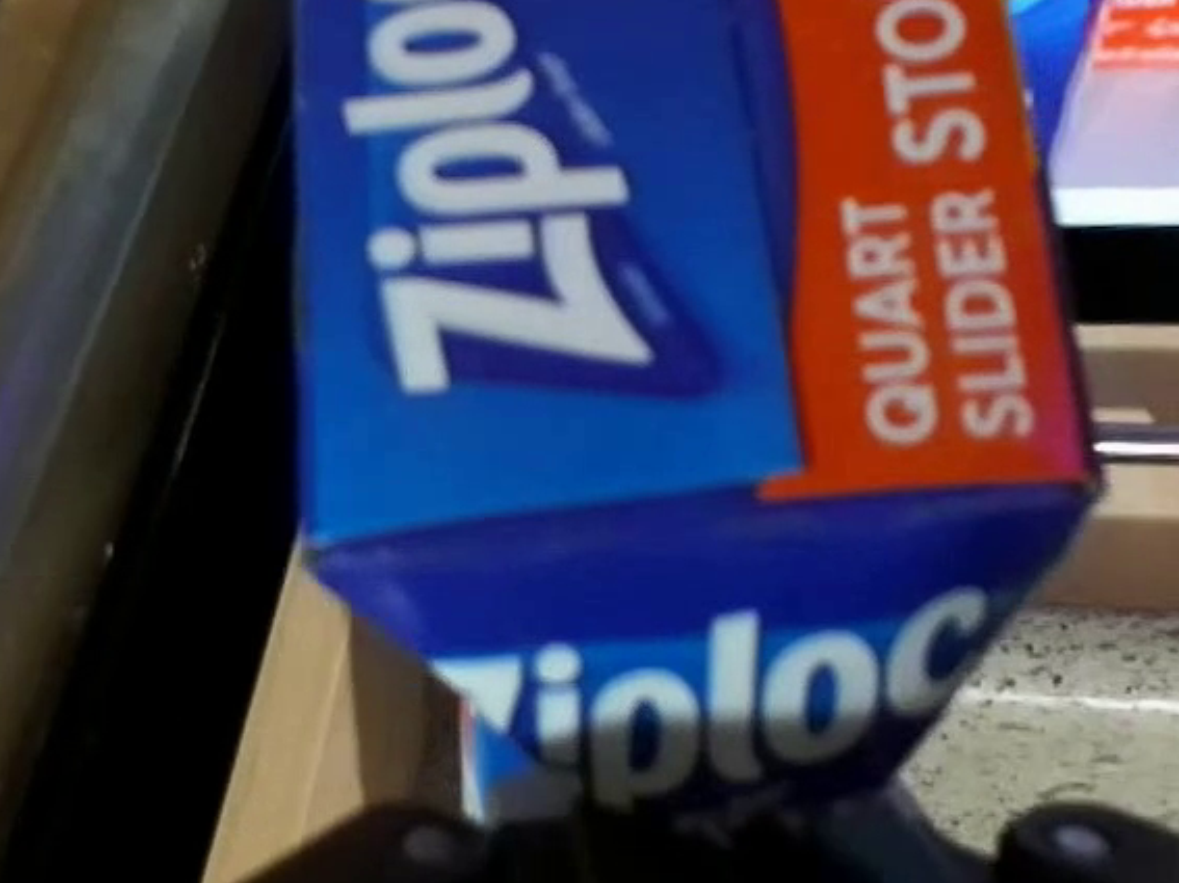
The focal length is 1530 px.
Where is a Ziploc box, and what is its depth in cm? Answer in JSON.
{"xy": [697, 439], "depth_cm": 9.4}
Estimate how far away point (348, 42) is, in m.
0.105
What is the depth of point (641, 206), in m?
0.100
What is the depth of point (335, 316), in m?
0.098
